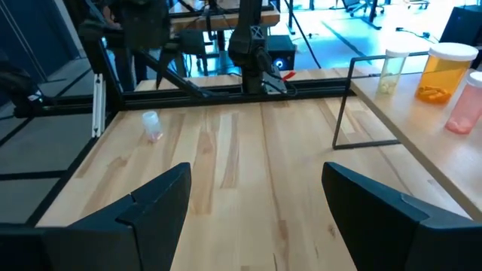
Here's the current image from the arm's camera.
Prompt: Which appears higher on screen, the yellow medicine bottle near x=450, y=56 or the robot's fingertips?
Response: the yellow medicine bottle near x=450, y=56

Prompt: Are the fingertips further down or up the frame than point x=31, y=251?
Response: up

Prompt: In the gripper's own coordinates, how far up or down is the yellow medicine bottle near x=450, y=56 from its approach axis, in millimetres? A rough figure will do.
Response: up 41

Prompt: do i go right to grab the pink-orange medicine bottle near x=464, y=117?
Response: yep

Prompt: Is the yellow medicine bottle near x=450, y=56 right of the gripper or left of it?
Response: right

